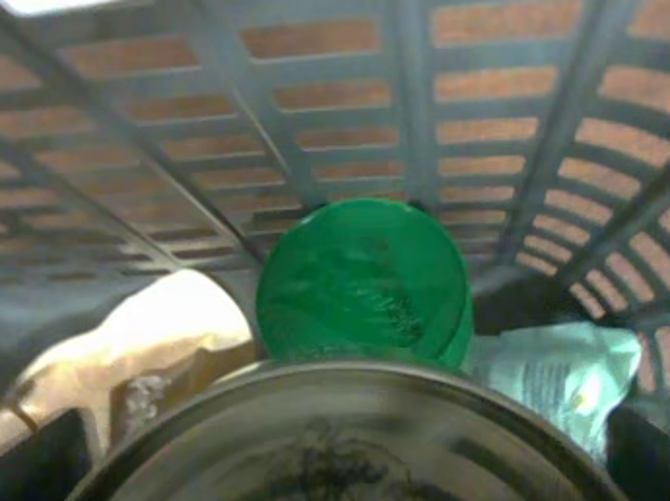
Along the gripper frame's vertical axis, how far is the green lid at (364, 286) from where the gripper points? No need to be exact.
down: 3 cm
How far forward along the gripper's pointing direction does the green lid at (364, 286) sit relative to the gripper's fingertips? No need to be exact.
9 cm
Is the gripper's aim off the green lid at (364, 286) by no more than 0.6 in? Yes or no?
no
